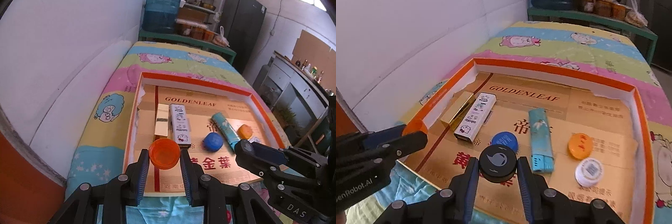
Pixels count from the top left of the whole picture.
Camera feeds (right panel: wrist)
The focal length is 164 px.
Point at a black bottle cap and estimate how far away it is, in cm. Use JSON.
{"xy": [498, 165], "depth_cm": 11.8}
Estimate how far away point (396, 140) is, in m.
0.126
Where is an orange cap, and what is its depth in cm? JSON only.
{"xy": [580, 144], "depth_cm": 16.2}
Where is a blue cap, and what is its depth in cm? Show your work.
Position in the image: (505, 139)
Opposite edges: (493, 136), (518, 144)
Apparent size = sqrt((518 - 493)^2 + (144 - 136)^2) = 26 px
Actual size: about 3.0 cm
Distance = focal length * actual size / apparent size = 164 * 3.0 / 26 = 18.9 cm
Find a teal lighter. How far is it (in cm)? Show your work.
Position in the image: (538, 138)
Opposite edges: (530, 141), (551, 140)
Apparent size = sqrt((551 - 530)^2 + (141 - 140)^2) = 21 px
Actual size: about 2.4 cm
Distance = focal length * actual size / apparent size = 164 * 2.4 / 21 = 18.7 cm
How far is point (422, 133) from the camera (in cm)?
15.3
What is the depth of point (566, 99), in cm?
23.4
